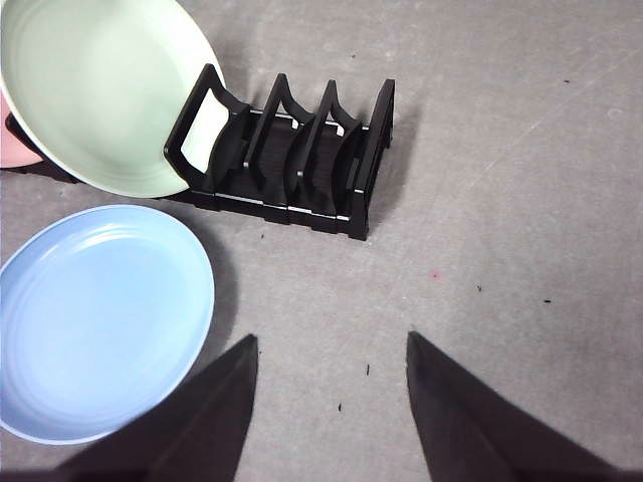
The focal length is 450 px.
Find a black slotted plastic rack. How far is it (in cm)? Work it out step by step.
Location: (291, 146)
Endpoints: (263, 217), (289, 86)
Span in pixels = sqrt((289 - 263)**2 + (217 - 86)**2) = 134 px
Actual span ~ 12.2 cm
Depth = focal length * actual span / span in pixels = 450 * 12.2 / 134 = 41.0 cm
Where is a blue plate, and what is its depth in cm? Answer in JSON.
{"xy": [108, 298], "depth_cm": 39.4}
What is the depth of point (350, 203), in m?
0.401
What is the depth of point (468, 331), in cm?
36.3
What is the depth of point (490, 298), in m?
0.374
